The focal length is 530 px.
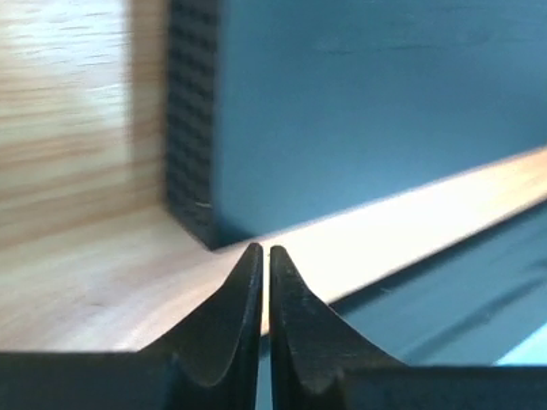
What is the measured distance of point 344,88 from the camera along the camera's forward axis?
0.123 metres

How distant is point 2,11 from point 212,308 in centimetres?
6.6

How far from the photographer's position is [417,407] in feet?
0.101

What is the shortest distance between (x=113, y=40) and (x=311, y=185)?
0.185ft

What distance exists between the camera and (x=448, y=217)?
0.234 metres

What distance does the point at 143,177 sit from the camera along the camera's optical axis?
12.8 cm

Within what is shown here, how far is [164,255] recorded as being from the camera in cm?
14.4

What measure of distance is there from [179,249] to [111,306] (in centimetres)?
2.3

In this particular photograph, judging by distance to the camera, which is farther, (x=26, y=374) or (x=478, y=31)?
(x=478, y=31)

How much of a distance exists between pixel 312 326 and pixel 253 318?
1.2 centimetres

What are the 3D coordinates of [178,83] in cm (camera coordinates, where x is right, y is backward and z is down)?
(-2.1, -11.6, -2.7)

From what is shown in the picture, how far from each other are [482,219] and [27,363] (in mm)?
252

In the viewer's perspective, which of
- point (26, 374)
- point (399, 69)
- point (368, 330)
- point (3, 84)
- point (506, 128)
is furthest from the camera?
point (368, 330)

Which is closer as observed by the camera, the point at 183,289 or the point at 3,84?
the point at 3,84

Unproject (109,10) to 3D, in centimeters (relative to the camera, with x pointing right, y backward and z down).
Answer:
(-3.3, -10.5, -4.0)

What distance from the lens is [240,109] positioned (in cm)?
10.9

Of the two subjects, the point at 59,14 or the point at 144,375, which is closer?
the point at 144,375

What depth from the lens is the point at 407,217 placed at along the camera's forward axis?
21.4 centimetres

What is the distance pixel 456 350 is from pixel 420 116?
197 mm

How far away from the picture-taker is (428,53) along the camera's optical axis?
0.135m

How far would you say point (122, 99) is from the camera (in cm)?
11.6

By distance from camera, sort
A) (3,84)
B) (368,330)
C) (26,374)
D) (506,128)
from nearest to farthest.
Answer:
(26,374), (3,84), (506,128), (368,330)

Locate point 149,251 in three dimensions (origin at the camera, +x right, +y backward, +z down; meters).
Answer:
(-0.033, -0.140, 0.012)
